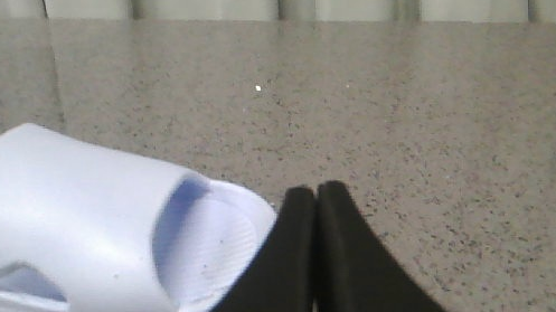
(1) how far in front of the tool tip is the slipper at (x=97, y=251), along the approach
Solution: 2.5 in
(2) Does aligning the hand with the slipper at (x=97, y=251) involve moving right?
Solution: no
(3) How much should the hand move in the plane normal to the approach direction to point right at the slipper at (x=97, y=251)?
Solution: left 3.1 in / down 2.2 in
